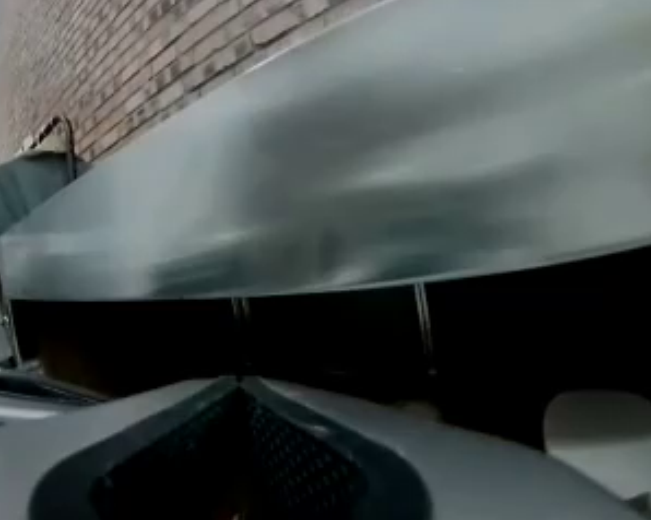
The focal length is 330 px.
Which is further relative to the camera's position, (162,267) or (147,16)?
(147,16)

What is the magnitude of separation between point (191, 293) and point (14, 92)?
2.735 meters

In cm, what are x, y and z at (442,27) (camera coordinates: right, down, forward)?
(3.4, -6.0, 7.7)

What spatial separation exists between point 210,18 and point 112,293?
84.9cm

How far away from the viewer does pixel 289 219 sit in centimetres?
10.9

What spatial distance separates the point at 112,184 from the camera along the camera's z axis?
148mm

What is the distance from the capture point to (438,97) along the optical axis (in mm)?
82

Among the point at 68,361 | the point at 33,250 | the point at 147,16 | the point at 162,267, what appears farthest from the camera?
the point at 147,16

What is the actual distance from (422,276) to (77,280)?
215 mm

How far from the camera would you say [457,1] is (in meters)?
0.073

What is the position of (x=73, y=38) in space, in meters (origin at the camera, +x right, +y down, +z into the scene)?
(-1.102, -1.003, 1.002)

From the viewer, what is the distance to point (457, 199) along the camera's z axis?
8.7 centimetres

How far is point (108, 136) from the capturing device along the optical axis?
3.167ft

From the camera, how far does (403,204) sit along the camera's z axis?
93 mm

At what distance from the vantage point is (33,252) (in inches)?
8.76

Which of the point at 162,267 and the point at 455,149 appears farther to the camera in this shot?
the point at 162,267

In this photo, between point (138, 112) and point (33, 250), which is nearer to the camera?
point (33, 250)

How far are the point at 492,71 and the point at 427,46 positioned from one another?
18 mm

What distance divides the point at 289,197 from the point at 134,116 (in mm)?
1067

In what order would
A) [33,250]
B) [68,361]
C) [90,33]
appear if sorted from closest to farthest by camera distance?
[33,250] → [68,361] → [90,33]

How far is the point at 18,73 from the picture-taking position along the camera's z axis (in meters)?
1.401

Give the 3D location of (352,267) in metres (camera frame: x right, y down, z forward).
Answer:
(0.008, 0.002, 0.104)

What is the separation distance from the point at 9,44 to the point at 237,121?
3.176 meters
